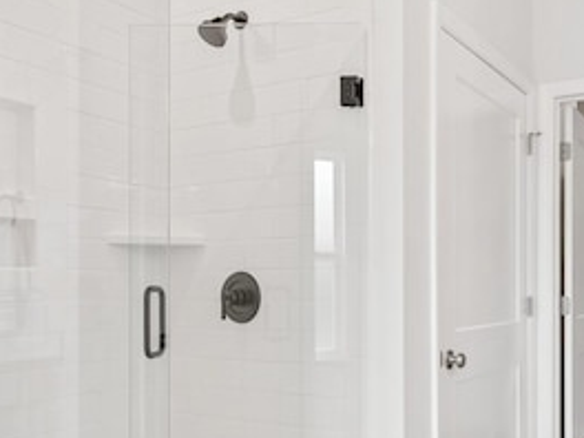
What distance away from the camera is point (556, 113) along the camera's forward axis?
2.96m

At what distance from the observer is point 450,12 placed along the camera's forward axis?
2316mm

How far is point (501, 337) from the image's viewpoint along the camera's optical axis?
2575mm

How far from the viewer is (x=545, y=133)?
9.64 ft

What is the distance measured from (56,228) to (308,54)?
947 millimetres

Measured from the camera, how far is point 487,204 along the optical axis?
255 centimetres

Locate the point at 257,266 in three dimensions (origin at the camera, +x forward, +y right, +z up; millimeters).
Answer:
(2264, -100, -164)

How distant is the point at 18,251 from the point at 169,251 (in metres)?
0.44

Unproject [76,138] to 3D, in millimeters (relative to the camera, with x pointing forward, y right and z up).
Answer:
(2274, -647, 241)

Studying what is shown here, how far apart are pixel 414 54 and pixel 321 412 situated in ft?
3.88

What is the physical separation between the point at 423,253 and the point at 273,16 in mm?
974

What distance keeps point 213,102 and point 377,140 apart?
1.96 feet

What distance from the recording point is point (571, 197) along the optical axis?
9.73ft

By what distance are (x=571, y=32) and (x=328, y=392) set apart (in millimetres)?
2021

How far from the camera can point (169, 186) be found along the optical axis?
236cm

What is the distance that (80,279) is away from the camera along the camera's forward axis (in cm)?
225

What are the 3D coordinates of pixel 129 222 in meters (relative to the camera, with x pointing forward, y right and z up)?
(2.34, -0.51, -0.02)

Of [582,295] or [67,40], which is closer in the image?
[67,40]

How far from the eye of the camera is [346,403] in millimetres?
2063

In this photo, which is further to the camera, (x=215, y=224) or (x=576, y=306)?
(x=576, y=306)
